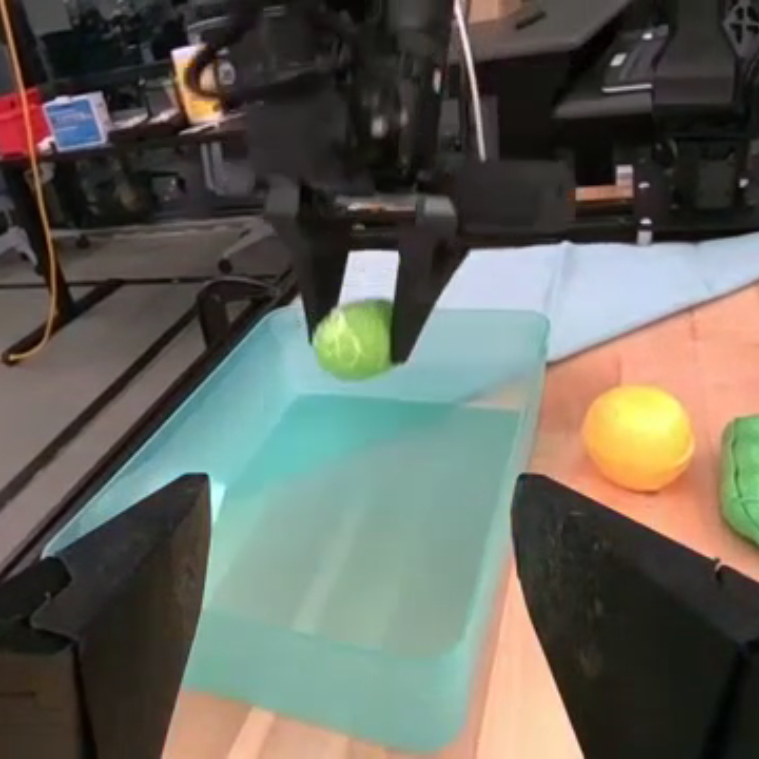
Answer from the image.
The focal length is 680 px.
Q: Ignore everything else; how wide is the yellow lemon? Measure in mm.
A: Looks like 51 mm.
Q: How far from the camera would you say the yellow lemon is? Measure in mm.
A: 343 mm.
